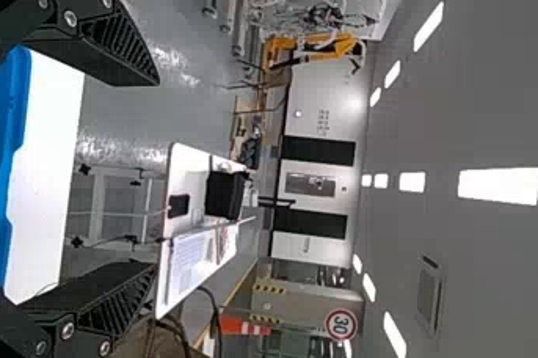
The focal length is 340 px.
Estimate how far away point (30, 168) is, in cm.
48.9
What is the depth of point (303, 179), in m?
8.186
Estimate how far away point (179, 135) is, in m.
2.947
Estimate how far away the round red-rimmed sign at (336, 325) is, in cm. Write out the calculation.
True size ≈ 44.0 cm
Edge pixels: (325, 325), (356, 325)
Size in pixels = 356 − 325 = 31 px
Depth = focal length × true size / size in pixels = 340 × 44.0 / 31 = 482.6 cm
